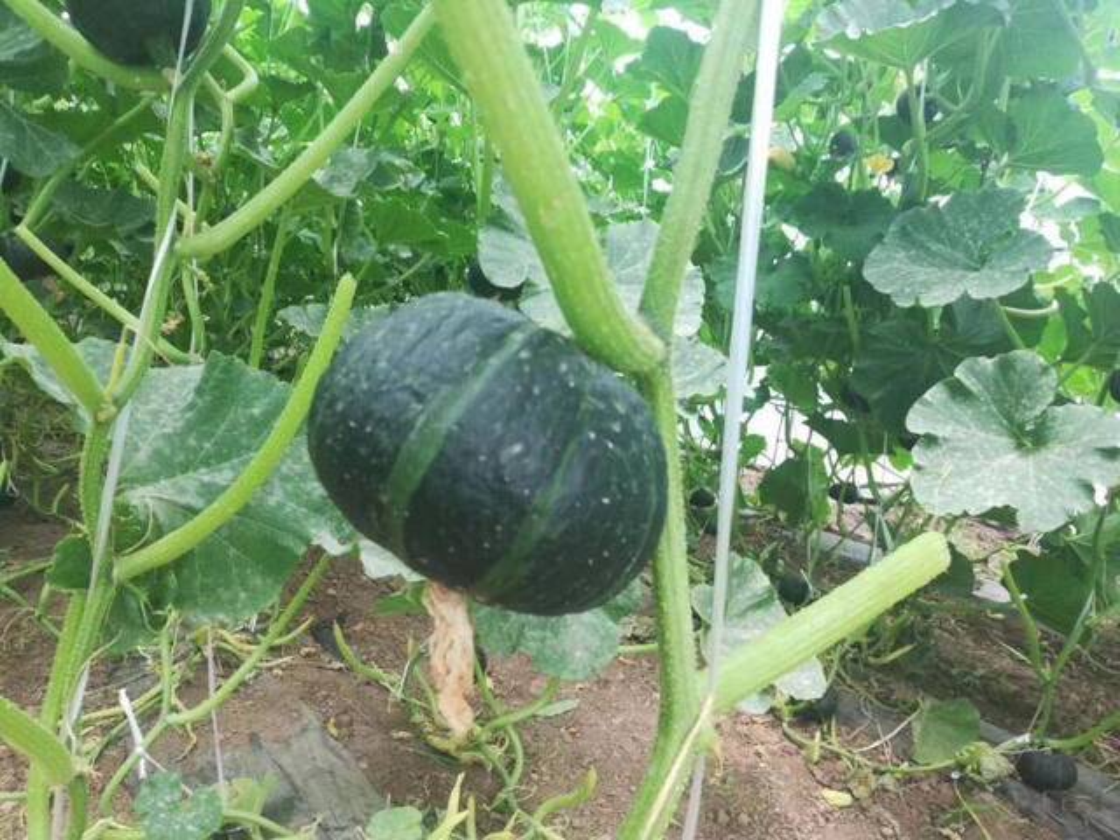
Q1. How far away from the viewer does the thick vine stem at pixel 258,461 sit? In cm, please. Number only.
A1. 74.8

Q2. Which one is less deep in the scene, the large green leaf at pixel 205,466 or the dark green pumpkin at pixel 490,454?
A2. dark green pumpkin

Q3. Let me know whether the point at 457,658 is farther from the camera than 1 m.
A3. no

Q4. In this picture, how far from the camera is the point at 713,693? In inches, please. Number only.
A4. 26.7

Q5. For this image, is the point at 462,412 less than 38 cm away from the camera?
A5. no

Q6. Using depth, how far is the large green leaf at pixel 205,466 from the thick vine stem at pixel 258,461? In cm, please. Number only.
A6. 16.7

